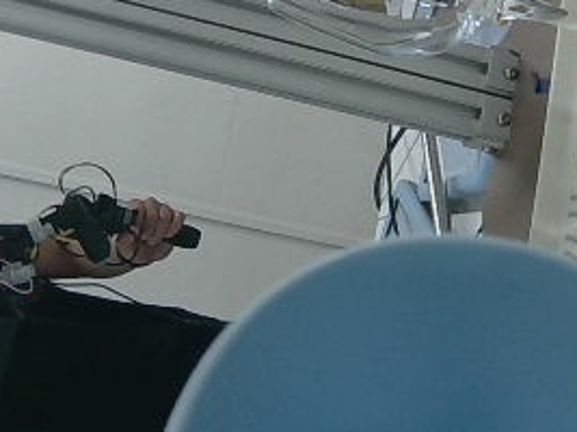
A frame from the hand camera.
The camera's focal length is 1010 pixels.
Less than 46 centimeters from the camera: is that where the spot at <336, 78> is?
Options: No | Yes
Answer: No
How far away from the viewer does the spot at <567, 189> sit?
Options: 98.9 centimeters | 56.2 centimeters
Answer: 56.2 centimeters
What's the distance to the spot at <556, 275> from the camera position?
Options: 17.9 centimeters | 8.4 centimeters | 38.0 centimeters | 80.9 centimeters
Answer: 17.9 centimeters
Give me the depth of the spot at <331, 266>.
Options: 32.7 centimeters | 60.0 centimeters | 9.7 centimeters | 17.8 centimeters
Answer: 17.8 centimeters
